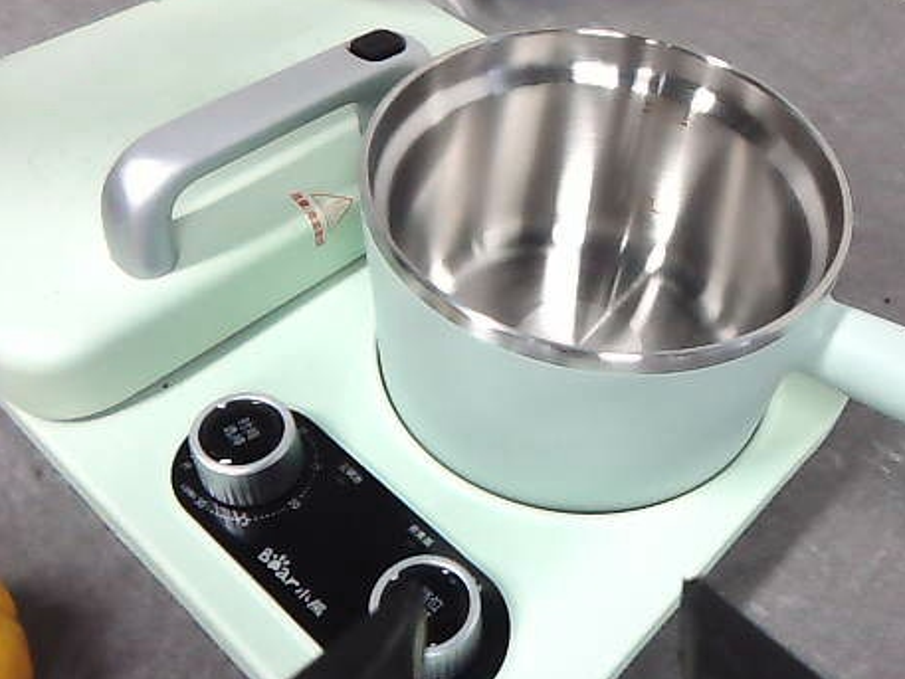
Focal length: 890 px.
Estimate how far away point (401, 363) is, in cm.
29.1
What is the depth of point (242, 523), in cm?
28.9
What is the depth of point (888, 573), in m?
0.368
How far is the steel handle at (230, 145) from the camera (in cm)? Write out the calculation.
Actual size: about 12.8 cm
Endpoints: (108, 240), (381, 29)
Size in the image = sqrt((381 - 108)^2 + (240 - 29)^2) = 345 px
Depth = focal length * actual size / size in the image = 890 * 12.8 / 345 = 33.0 cm
